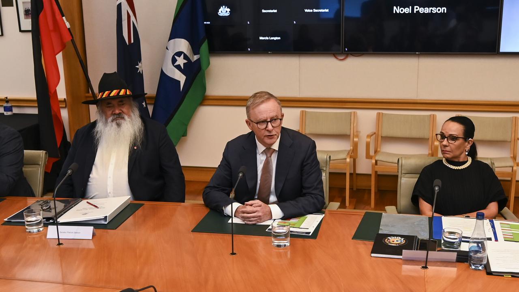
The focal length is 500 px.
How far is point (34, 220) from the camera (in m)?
2.596
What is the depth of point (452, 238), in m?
2.230
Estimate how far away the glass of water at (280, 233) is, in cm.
230.1
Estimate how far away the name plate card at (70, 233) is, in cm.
248.6
